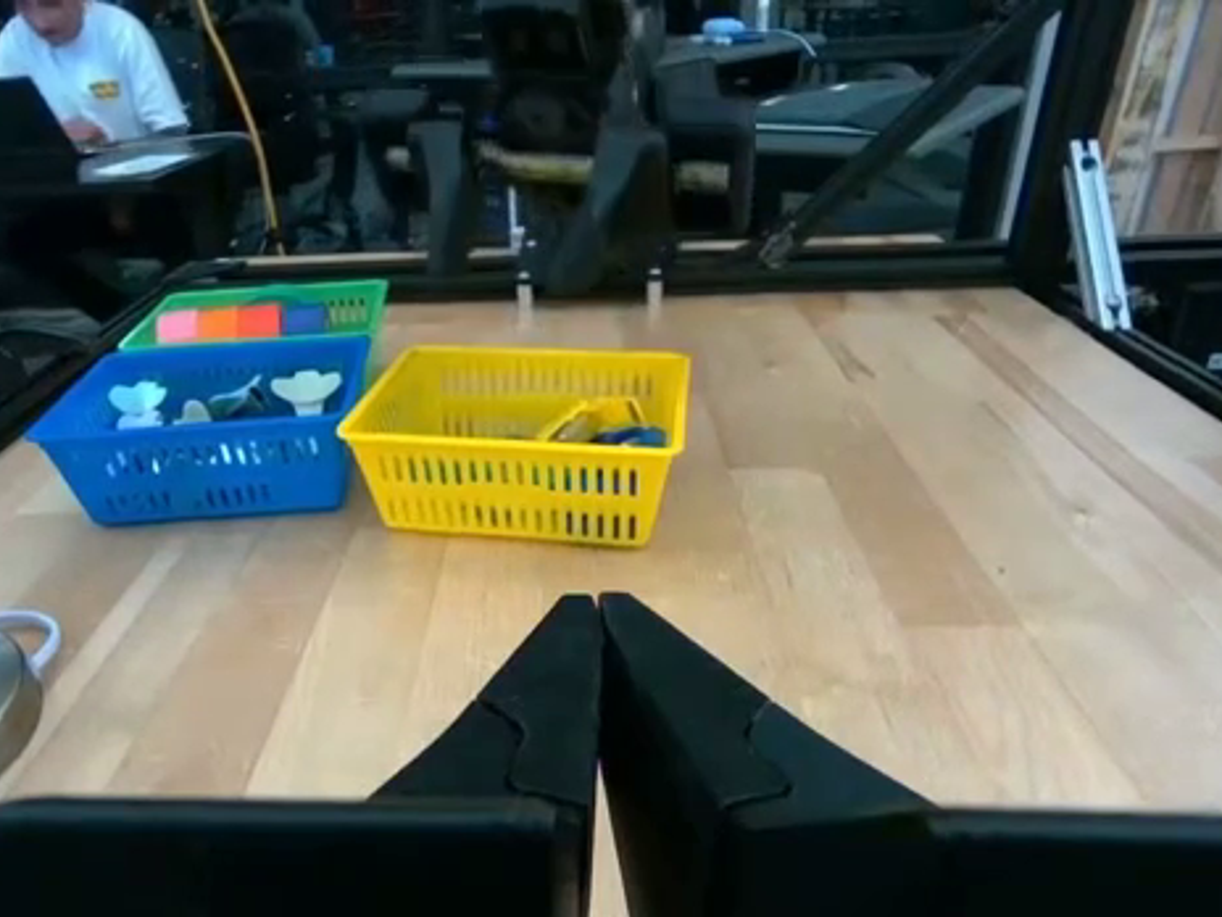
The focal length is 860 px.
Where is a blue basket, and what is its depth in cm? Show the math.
Position in the image: (254, 465)
Endpoints: (38, 443), (338, 422)
Apparent size = √((338 − 38)² + (443 − 422)²) = 301 px
Physical size ≈ 13.9 cm
Distance from the camera = focal length × physical size ÷ apparent size = 860 × 13.9 ÷ 301 = 39.7 cm
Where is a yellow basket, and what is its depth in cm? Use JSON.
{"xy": [464, 399], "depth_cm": 47.9}
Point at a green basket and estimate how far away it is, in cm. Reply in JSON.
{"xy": [354, 301], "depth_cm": 58.4}
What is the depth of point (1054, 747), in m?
0.272
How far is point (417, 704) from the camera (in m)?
0.304
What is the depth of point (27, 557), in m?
0.405
